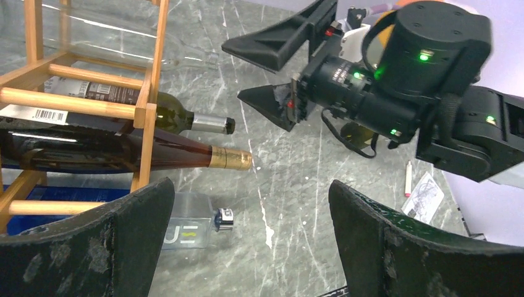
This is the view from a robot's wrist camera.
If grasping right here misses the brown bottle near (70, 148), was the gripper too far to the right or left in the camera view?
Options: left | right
right

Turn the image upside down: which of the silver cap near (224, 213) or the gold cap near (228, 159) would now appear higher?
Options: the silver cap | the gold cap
the silver cap

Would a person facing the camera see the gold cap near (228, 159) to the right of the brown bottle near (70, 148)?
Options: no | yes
no

